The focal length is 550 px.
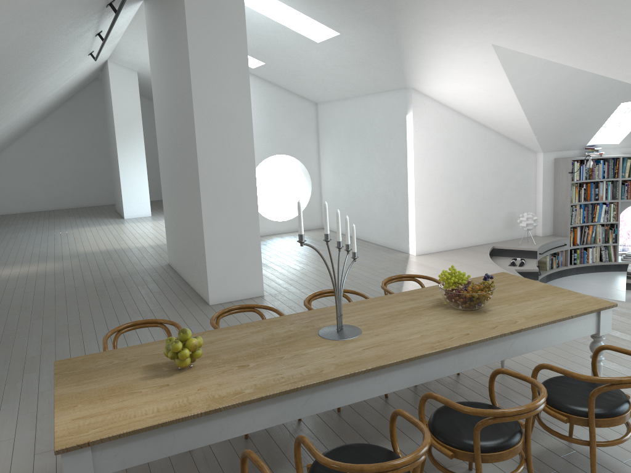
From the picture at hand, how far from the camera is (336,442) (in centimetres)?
356

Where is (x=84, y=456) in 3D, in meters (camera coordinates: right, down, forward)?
(-0.95, 0.97, 2.25)

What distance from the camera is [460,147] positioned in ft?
29.0

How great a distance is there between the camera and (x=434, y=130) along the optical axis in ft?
28.1

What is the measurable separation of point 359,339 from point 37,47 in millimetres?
4691

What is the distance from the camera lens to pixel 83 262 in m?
9.43

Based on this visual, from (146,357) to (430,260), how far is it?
19.5 feet

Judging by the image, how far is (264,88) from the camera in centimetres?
1077

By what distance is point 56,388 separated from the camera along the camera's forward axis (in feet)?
8.97

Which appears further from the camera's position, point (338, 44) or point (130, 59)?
point (130, 59)

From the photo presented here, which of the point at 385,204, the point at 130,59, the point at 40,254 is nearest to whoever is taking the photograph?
the point at 385,204

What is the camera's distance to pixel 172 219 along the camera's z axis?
823cm

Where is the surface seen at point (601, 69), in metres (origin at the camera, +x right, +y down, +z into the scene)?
(2.99, -1.57, 5.72)

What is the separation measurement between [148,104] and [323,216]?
9752 mm

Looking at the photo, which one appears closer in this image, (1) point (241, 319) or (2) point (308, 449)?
(2) point (308, 449)

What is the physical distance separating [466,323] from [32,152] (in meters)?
17.1

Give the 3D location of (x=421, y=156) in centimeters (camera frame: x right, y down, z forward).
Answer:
(166, -99, 853)

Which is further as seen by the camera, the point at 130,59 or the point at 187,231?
the point at 130,59

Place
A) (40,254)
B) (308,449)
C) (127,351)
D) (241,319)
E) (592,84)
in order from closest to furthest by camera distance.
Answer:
(308,449) → (127,351) → (241,319) → (592,84) → (40,254)

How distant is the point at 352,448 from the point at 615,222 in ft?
28.5

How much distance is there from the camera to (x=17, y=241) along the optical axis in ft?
39.1

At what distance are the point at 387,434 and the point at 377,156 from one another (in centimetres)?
633

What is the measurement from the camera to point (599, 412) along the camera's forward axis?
9.37ft
